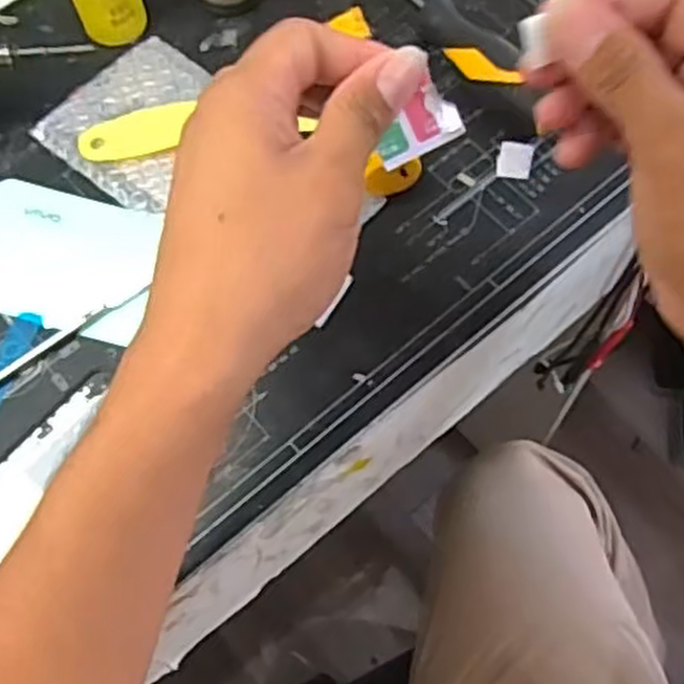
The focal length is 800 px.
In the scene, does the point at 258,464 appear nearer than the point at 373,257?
Yes

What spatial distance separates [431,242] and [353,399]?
0.312ft

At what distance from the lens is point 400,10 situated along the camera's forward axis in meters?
0.479

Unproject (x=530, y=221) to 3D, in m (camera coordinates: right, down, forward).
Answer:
(0.099, -0.061, 0.416)

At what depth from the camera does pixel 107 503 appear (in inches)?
10.00

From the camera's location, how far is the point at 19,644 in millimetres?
248

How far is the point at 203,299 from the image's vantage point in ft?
0.848

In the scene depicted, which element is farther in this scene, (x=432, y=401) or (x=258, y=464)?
(x=432, y=401)

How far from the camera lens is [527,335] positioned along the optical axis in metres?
0.469

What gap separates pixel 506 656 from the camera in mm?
517

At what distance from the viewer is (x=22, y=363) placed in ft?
1.304

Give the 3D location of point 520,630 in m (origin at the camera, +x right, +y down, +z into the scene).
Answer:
(0.122, 0.197, 0.527)

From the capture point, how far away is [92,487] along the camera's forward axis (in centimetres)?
25.5

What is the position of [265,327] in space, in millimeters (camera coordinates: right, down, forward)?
(-25, -4, 264)

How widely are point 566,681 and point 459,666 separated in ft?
0.249

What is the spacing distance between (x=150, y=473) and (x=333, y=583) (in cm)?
90.3

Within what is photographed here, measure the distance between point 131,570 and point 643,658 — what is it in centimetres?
41.2

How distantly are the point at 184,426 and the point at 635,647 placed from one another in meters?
0.415

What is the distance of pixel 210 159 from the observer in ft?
0.884

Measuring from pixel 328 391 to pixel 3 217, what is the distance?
19.7 centimetres
